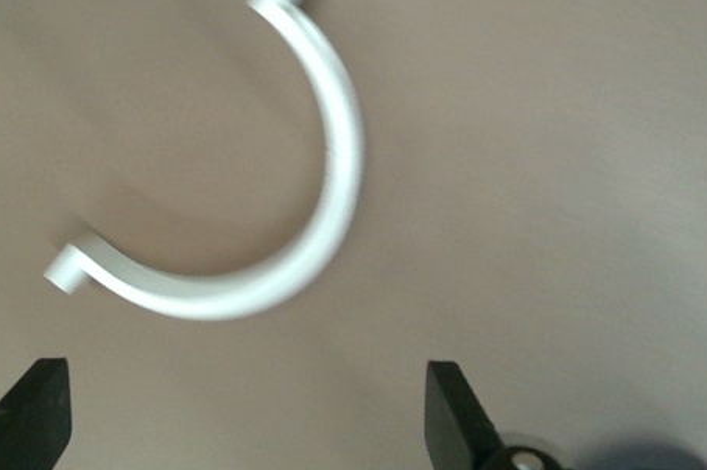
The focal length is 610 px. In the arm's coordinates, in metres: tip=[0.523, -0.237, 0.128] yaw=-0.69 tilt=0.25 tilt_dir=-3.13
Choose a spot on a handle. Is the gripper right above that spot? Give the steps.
Handle: at (312, 237)
Where the gripper would land: (309, 244)
Offset right in the picture ≈ 0.002 m
Offset up in the picture ≈ 0.003 m
Picture right, in the arm's axes = (cos(yaw), sin(yaw)) = (cos(-0.69), sin(-0.69)) = (0.771, -0.637)
Picture up, in the arm's axes = (-sin(yaw), cos(yaw)) = (0.637, 0.771)
Move = offset right × picture right + offset up × picture up = 0.002 × (0.771, -0.637) + 0.003 × (0.637, 0.771) = (0.003, 0.001) m
New position = tip + move = (0.523, -0.237) + (0.003, 0.001) = (0.526, -0.236) m
Distance to move = √(0.003² + 0.001²) = 0.003 m
Lined up (within 0.02 m)? 0.003 < 0.02, so yes
